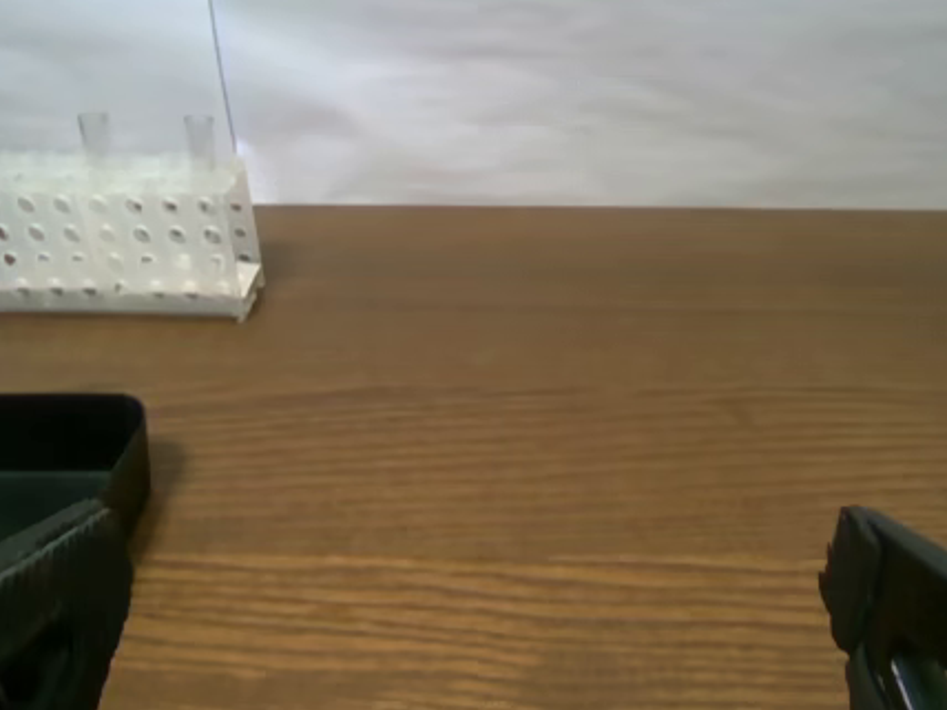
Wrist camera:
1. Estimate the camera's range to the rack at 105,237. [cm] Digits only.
45.6
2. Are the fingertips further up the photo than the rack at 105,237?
no
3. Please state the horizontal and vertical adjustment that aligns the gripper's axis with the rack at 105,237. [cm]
left by 24.0 and down by 9.2
